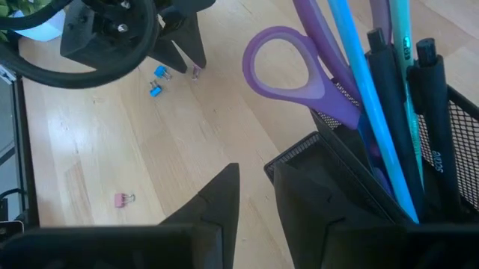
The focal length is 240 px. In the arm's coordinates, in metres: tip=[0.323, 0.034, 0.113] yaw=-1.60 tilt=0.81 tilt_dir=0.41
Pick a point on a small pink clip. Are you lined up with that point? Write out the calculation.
Small pink clip: at (123, 199)
Going straight down, the gripper lands at: (307, 198)
Error right in the image ≈ -0.209 m
Error up in the image ≈ 0.006 m
Image right, in the arm's axes = (cos(yaw), sin(yaw)) = (cos(-1.60), sin(-1.60)) = (-0.029, -1.000)
Image up, in the arm's axes = (-sin(yaw), cos(yaw)) = (1.000, -0.029)
Move = error right × image right + error up × image up = -0.209 × (-0.029, -1.000) + 0.006 × (1.000, -0.029) = (0.012, 0.209) m
Goal = tip + move = (0.323, 0.034) + (0.012, 0.209) = (0.335, 0.243) m
Length of the move = √(0.012² + 0.209²) = 0.209 m
Lined up (within 0.02 m)? 0.209 ≥ 0.02, so no
